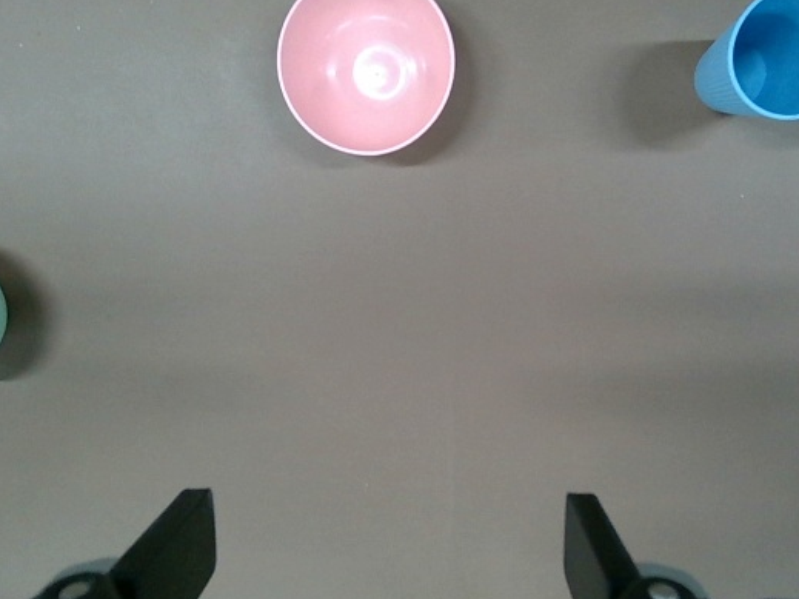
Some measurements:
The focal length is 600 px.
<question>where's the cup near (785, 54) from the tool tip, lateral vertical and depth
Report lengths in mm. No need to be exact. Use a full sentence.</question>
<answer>In gripper coordinates, the offset from the fingertips to the cup near (785, 54) is 273 millimeters right, 200 millimeters up and 295 millimeters forward.</answer>
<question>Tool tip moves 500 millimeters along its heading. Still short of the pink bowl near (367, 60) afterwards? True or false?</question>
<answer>False.</answer>
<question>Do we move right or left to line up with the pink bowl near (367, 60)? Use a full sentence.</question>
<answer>In the photo, the pink bowl near (367, 60) is found to the left of the gripper.</answer>
